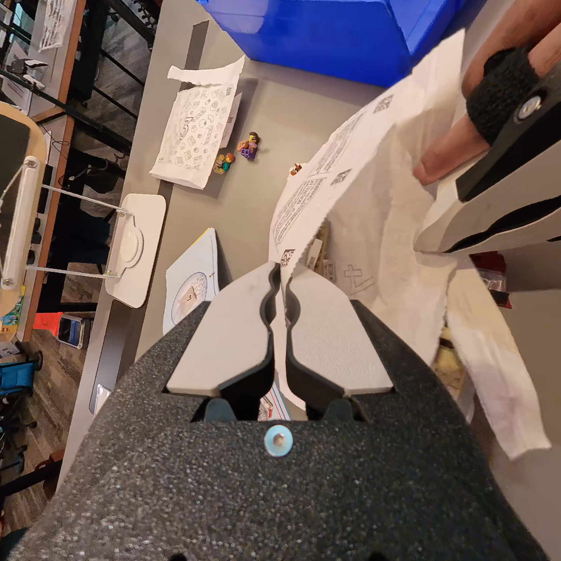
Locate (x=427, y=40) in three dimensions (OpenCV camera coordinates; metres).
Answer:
(0.129, -0.212, 0.208)

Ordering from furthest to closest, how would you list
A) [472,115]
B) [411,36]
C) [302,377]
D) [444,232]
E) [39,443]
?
1. [39,443]
2. [411,36]
3. [444,232]
4. [472,115]
5. [302,377]

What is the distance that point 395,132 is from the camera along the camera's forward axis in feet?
0.446

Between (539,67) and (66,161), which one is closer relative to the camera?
(539,67)

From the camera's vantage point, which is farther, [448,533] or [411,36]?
[411,36]

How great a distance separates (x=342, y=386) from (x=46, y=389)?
13.173 feet

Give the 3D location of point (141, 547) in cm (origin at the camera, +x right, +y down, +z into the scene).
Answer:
(-2.2, 4.2, 3.7)

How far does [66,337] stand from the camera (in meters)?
1.768

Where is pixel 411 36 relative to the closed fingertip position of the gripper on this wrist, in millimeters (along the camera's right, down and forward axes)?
(114, -202, 60)

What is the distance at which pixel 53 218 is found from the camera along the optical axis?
124.1 cm

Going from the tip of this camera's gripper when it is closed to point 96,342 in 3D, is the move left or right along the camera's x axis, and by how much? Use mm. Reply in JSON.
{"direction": "left", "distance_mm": 417}

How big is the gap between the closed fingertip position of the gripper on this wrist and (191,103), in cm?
42.0

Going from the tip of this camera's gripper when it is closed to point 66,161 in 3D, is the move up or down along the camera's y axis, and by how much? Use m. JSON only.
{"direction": "up", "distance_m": 0.609}

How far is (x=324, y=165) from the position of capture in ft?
0.484

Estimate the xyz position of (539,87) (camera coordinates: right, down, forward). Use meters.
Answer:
(0.082, -0.061, 0.075)

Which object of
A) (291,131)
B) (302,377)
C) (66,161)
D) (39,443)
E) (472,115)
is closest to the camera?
(302,377)

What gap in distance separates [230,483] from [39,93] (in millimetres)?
1768

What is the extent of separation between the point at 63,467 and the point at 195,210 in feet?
2.245

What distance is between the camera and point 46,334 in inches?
114.16

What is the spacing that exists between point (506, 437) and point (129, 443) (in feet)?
0.696

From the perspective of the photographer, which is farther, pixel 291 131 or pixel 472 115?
pixel 291 131

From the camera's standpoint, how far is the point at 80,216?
1518mm

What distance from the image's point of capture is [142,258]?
1.541ft

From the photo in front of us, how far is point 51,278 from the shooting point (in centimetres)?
138.9

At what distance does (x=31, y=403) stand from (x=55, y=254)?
9.434 feet

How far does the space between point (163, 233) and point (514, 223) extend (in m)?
0.477

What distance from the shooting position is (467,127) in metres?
0.111
